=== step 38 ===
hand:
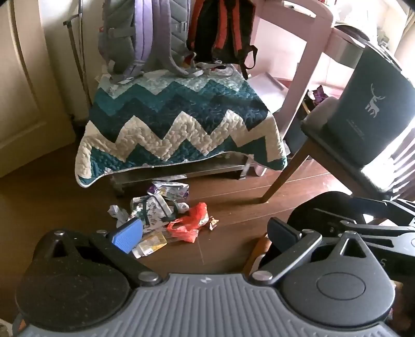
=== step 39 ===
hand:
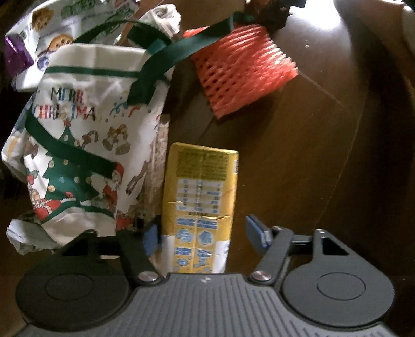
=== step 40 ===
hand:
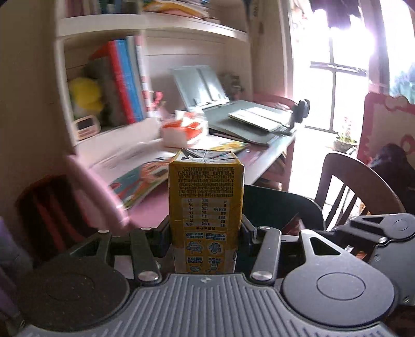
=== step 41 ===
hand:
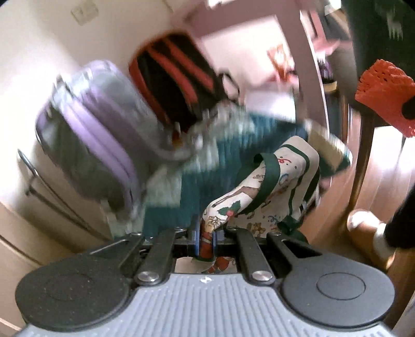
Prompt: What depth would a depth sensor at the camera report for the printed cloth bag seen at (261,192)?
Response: The distance between the lens and the printed cloth bag seen at (261,192) is 0.128 m.

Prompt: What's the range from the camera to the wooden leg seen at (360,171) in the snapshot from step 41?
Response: From where the picture was taken, the wooden leg seen at (360,171) in the snapshot from step 41 is about 0.443 m away.

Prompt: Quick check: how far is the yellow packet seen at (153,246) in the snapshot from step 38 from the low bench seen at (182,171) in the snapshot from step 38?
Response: Measured point to point, the yellow packet seen at (153,246) in the snapshot from step 38 and the low bench seen at (182,171) in the snapshot from step 38 are 0.308 m apart.

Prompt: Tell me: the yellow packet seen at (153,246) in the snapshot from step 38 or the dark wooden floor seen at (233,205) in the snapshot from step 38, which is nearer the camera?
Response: Between the yellow packet seen at (153,246) in the snapshot from step 38 and the dark wooden floor seen at (233,205) in the snapshot from step 38, the one more in the foreground is the yellow packet.

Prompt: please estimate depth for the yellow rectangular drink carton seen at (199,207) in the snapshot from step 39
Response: The yellow rectangular drink carton seen at (199,207) in the snapshot from step 39 lies at roughly 0.107 m from the camera.

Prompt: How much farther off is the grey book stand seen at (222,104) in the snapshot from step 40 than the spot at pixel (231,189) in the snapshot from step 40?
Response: The front-to-back separation from the spot at pixel (231,189) in the snapshot from step 40 back to the grey book stand seen at (222,104) in the snapshot from step 40 is 0.812 m.

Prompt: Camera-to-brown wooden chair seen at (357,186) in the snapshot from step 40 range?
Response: The brown wooden chair seen at (357,186) in the snapshot from step 40 lies at roughly 0.370 m from the camera.

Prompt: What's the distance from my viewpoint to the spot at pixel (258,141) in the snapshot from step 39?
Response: Along the camera's viewing axis, the spot at pixel (258,141) in the snapshot from step 39 is 0.187 m out.

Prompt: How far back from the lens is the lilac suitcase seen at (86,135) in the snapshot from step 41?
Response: Along the camera's viewing axis, the lilac suitcase seen at (86,135) in the snapshot from step 41 is 0.387 m out.

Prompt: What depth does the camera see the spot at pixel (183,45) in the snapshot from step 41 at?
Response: The z-distance from the camera to the spot at pixel (183,45) in the snapshot from step 41 is 0.588 m.

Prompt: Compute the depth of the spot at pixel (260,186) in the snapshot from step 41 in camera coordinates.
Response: The spot at pixel (260,186) in the snapshot from step 41 is at a depth of 0.128 m.

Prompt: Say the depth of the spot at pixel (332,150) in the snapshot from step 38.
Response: Measured from the camera, the spot at pixel (332,150) in the snapshot from step 38 is 0.444 m away.

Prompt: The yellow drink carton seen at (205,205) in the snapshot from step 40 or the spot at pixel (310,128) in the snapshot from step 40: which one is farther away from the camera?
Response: Of the yellow drink carton seen at (205,205) in the snapshot from step 40 and the spot at pixel (310,128) in the snapshot from step 40, the camera is farther from the spot at pixel (310,128) in the snapshot from step 40.

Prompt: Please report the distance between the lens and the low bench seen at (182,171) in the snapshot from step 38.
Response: In camera coordinates, the low bench seen at (182,171) in the snapshot from step 38 has a depth of 0.759 m.

